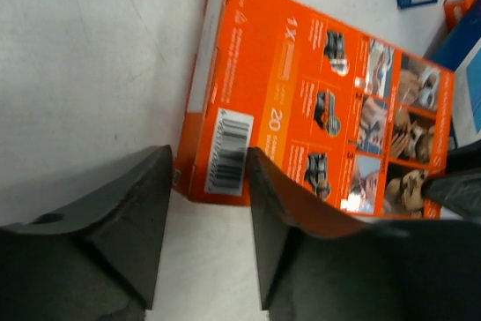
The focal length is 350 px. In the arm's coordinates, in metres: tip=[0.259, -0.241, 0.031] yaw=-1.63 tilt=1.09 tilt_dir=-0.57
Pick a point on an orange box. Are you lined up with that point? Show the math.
Orange box: at (349, 111)
Going straight down, the gripper lands at: (211, 153)
Gap right in the image ≈ 0.075 m
Gap up in the image ≈ 0.018 m
Image right, in the arm's axes = (cos(yaw), sin(yaw)) = (cos(-1.63), sin(-1.63)) = (-0.059, -0.998)
Image up, in the arm's axes = (-sin(yaw), cos(yaw)) = (0.998, -0.059)
Move = gap right × image right + gap up × image up = 0.075 × (-0.059, -0.998) + 0.018 × (0.998, -0.059) = (0.014, -0.076) m
Target = tip + move = (0.259, -0.241) + (0.014, -0.076) = (0.273, -0.317) m
Length of the move = √(0.014² + (-0.076)²) = 0.077 m
Lined up (within 0.02 m)? 0.077 ≥ 0.02, so no
